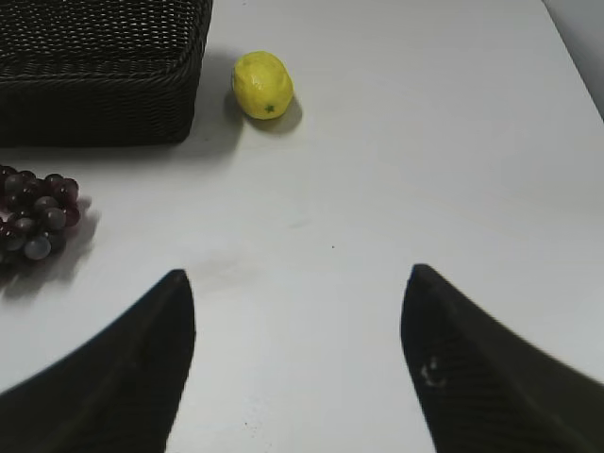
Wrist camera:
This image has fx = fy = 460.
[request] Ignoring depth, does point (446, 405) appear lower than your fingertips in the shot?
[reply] Yes.
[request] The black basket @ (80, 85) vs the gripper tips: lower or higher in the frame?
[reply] Higher.
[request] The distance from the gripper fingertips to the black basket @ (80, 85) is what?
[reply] 38.8 cm.
